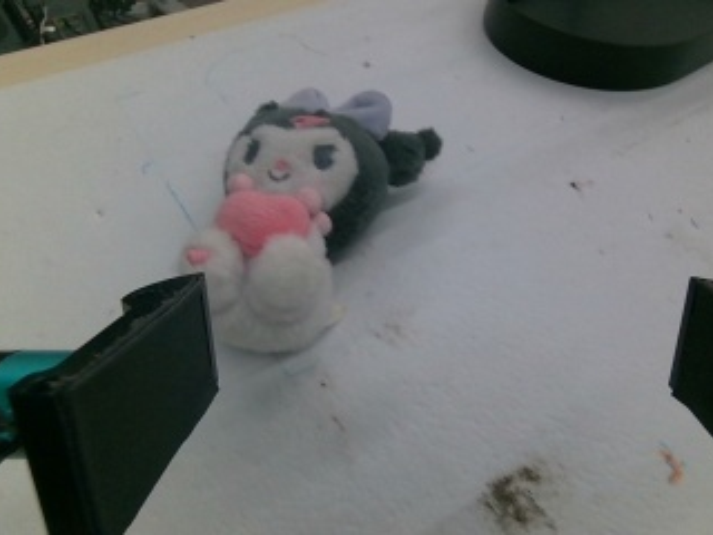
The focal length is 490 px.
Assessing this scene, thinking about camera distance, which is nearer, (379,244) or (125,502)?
(125,502)

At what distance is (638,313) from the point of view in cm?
19.4

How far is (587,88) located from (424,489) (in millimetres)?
263

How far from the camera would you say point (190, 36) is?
339 mm

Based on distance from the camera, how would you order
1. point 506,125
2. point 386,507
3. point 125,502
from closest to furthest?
1. point 125,502
2. point 386,507
3. point 506,125

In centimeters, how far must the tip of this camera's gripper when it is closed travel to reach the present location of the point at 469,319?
8.8

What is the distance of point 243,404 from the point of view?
177 mm

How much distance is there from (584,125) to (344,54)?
0.16 meters

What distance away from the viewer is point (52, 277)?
0.22m

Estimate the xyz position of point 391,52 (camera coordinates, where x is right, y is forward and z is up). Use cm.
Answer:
(2.4, 32.3, 14.4)

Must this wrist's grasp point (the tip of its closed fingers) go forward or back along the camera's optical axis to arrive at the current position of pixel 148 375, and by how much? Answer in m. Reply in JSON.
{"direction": "back", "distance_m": 0.040}

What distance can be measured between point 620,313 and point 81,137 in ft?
0.94

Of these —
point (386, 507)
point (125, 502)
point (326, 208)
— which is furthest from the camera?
point (326, 208)

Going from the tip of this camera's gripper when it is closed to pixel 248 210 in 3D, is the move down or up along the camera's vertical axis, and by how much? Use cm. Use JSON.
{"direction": "up", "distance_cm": 2.6}

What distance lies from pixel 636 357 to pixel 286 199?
14.6cm

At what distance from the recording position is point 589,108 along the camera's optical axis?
282 mm

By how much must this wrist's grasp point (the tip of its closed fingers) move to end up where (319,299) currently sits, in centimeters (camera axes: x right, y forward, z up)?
(-3.1, 5.0, -0.3)

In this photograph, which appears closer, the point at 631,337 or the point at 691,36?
the point at 631,337

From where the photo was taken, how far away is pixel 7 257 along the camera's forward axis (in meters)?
0.22

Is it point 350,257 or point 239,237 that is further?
point 350,257

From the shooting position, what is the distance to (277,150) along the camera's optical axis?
0.602ft

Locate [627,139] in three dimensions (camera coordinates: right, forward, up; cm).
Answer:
(15.5, 26.4, 7.3)

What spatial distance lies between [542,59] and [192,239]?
9.86 inches

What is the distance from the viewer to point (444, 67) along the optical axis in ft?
1.02

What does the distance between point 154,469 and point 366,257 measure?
151 mm

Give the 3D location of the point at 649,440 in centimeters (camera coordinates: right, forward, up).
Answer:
(10.3, 16.2, -6.1)

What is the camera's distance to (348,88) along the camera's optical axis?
0.978ft
